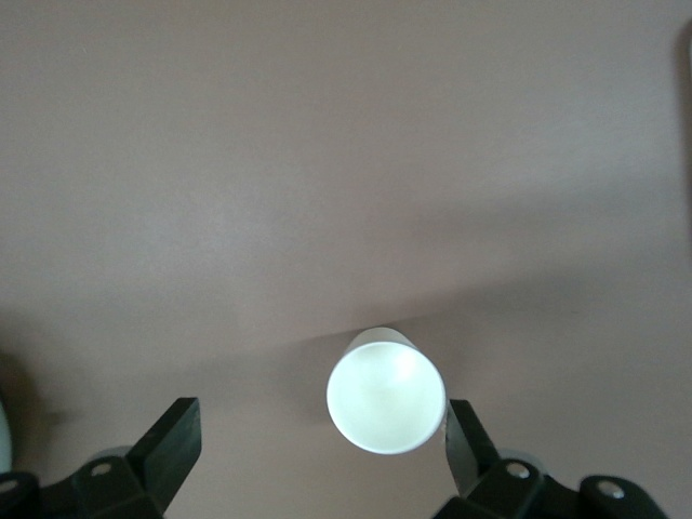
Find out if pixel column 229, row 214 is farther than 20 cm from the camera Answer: yes
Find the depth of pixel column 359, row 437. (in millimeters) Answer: Approximately 283 mm.
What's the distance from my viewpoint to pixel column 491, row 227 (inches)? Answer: Maybe 13.6 in.
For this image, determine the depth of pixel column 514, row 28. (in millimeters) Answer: The depth is 329 mm.
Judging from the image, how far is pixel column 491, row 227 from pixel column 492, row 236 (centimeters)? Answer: I get 0.7 cm.
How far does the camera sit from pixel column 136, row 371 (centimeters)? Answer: Estimated at 36.6 cm.
